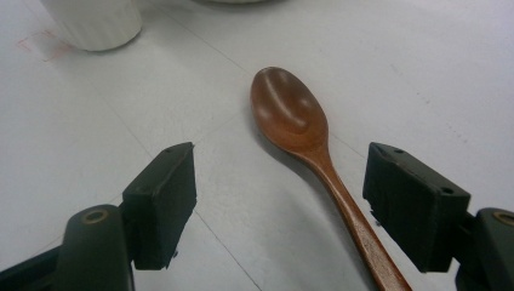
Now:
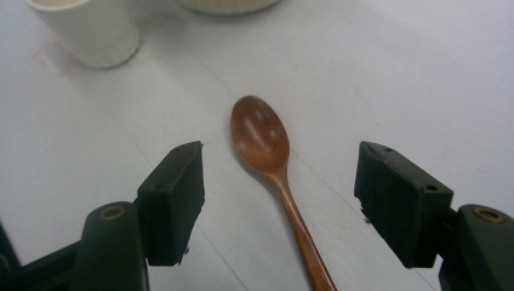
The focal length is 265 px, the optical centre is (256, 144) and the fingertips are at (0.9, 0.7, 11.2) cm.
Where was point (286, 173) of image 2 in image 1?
[328, 153]
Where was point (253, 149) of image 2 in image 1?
[282, 127]
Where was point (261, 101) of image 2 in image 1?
[288, 73]
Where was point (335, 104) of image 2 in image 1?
[372, 83]
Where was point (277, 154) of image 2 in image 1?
[312, 132]
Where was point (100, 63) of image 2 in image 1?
[93, 44]
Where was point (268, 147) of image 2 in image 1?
[301, 122]
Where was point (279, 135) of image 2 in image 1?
[313, 111]
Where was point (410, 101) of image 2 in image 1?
[460, 78]
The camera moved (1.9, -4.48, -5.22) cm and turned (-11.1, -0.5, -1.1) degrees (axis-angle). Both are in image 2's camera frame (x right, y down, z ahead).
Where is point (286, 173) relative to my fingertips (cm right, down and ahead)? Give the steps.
Same point in image 1: (328, 153)
Lens distortion: small
With the camera's turn undone = (328, 153) rotated by (11.1, 0.5, 1.1) degrees = (332, 103)
Disparity in y = 103 − 173 = -70 px
Pixels from centre = 103 − 144 = -41 px
Depth = (focal length × move down − pixels from centre × move ahead) ÷ disparity = (265 × (-4.48) − (-41) × (-5.22)) ÷ (-70) = (-1187.2 − 214.02) ÷ (-70) = -1401.22 ÷ (-70) = 20.0 cm
Right of the camera = (x − centre x) × depth ÷ focal length = (286 − 256) × 20.0 ÷ 265 = 2.3 cm
Down from the camera = (y − centre y) × depth ÷ focal length = (173 − 144) × 20.0 ÷ 265 = 2.2 cm
From the fingertips = (right, down, depth) − fingertips = (2.3, 2.2, 20.0) − (0.9, 0.7, 11.2) = (1.4, 1.5, 8.8) cm
Would the fingertips close on that exact spot? no
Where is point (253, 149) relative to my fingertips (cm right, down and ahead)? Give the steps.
Same point in image 1: (282, 127)
Lens distortion: small
With the camera's turn undone = (282, 127) rotated by (11.1, 0.5, 1.1) degrees = (286, 75)
Disparity in y = 75 − 149 = -74 px
Pixels from centre = 75 − 144 = -69 px
Depth = (focal length × move down − pixels from centre × move ahead) ÷ disparity = (265 × (-4.48) − (-69) × (-5.22)) ÷ (-74) = (-1187.2 − 360.18) ÷ (-74) = -1547.38 ÷ (-74) = 20.9 cm
Right of the camera = (x − centre x) × depth ÷ focal length = (253 − 256) × 20.9 ÷ 265 = -0.2 cm
Down from the camera = (y − centre y) × depth ÷ focal length = (149 − 144) × 20.9 ÷ 265 = 0.4 cm
From the fingertips = (right, down, depth) − fingertips = (-0.2, 0.4, 20.9) − (0.9, 0.7, 11.2) = (-1.1, -0.3, 9.7) cm
Would the fingertips close on that exact spot? no
